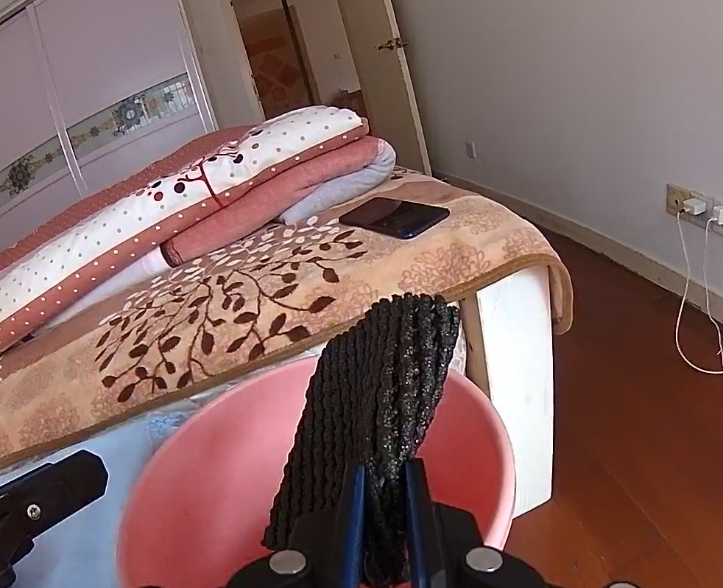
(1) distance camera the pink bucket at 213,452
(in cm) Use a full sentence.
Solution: The estimated depth of the pink bucket at 213,452 from the camera is 29 cm.
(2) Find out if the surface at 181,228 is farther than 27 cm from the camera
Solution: yes
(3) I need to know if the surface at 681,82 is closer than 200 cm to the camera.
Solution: yes
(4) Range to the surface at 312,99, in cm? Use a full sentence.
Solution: The surface at 312,99 sits 336 cm from the camera.
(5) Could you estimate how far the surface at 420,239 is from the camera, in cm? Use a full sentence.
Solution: Along the camera's viewing axis, the surface at 420,239 is 50 cm out.
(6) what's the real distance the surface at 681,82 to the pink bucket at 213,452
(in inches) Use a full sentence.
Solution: The surface at 681,82 and the pink bucket at 213,452 are 49 in apart.
